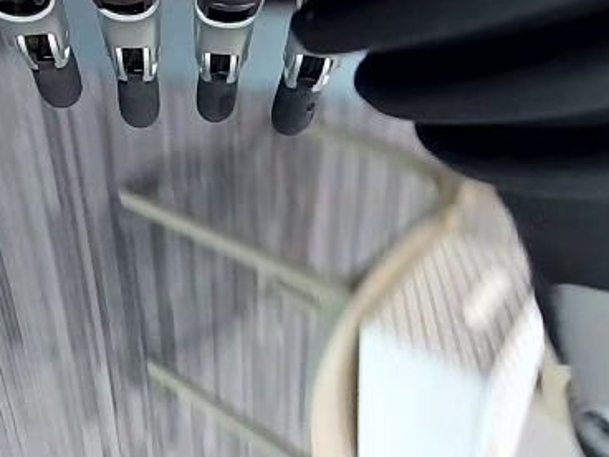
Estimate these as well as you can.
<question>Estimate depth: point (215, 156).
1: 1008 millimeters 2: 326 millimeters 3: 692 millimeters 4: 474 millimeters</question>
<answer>1</answer>
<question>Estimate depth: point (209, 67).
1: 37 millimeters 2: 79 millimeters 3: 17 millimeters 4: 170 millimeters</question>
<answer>4</answer>
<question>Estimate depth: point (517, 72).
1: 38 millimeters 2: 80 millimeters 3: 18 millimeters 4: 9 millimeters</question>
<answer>2</answer>
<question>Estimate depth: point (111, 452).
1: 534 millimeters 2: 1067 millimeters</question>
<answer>2</answer>
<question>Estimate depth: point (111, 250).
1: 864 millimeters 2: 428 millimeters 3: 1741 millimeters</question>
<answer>1</answer>
